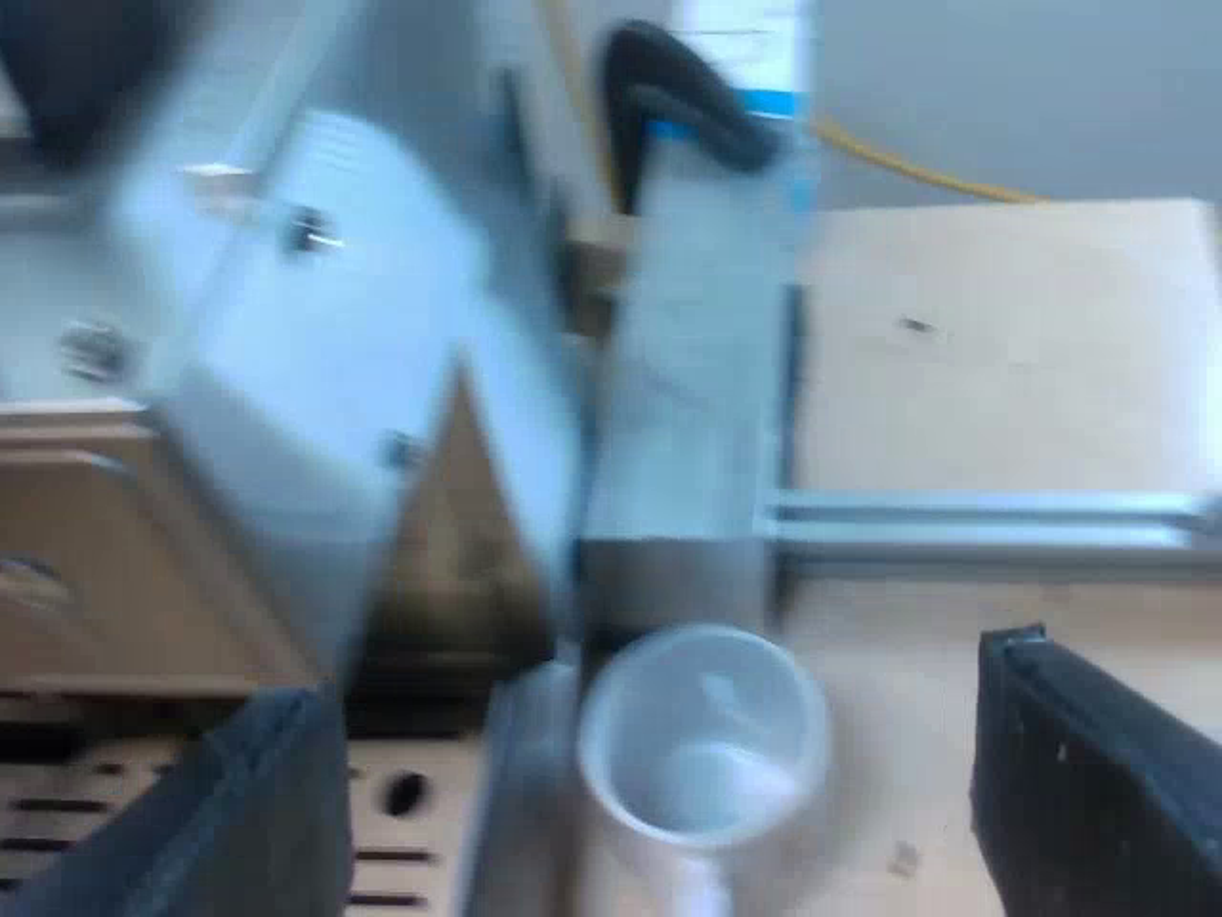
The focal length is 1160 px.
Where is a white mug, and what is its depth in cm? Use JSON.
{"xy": [701, 740], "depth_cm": 44.4}
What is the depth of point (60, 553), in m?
0.23
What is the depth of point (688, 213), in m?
0.58
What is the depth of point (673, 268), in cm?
55.3
